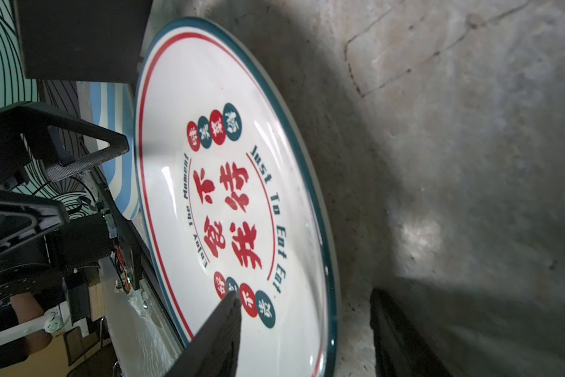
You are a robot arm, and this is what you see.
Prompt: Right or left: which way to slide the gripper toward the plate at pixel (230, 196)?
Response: left

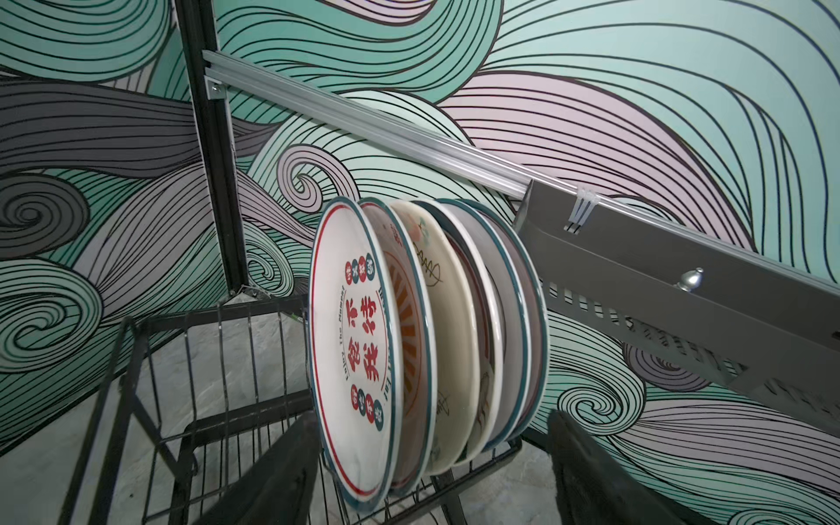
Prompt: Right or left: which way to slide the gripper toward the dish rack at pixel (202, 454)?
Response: left

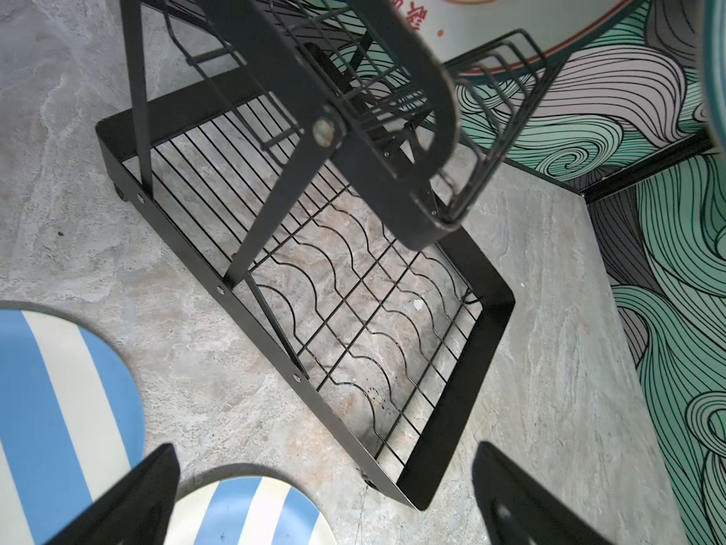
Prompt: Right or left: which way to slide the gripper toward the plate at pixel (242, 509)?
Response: left

